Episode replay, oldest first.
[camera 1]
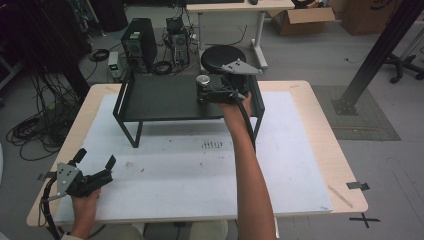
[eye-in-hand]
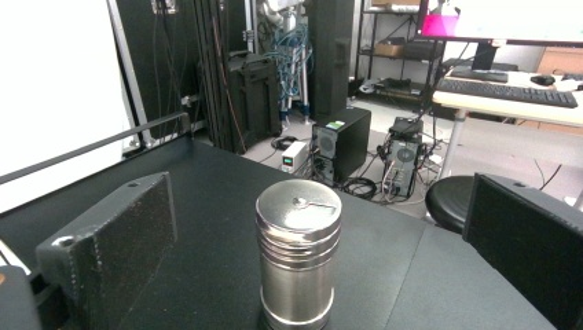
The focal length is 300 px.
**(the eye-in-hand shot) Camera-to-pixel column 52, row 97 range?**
140.1 cm.

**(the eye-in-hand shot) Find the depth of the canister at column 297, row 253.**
13.0 cm.

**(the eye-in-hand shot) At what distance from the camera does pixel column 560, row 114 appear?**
92.8 cm.

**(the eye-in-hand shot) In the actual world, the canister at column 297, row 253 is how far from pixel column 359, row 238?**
11.3 cm.

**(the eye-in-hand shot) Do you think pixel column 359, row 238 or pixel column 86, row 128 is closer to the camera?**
Pixel column 359, row 238.

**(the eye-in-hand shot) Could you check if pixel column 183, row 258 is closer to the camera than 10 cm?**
No.

